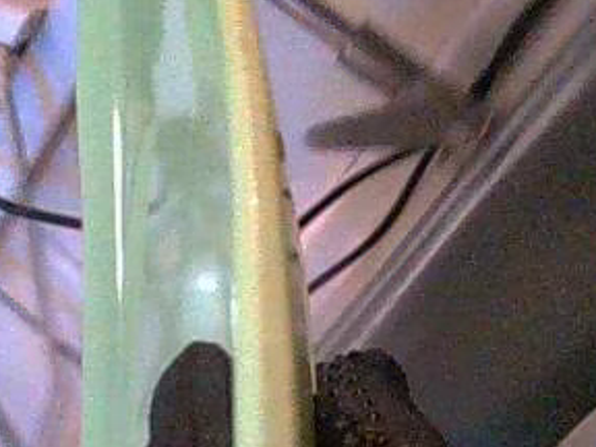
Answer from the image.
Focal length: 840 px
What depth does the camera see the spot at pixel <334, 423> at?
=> 0.075 m
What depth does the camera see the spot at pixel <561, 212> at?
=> 0.424 m
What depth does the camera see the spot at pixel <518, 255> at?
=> 0.430 m
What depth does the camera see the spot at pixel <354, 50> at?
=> 0.450 m
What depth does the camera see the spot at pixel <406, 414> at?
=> 0.077 m
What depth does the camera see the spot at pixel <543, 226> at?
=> 0.426 m
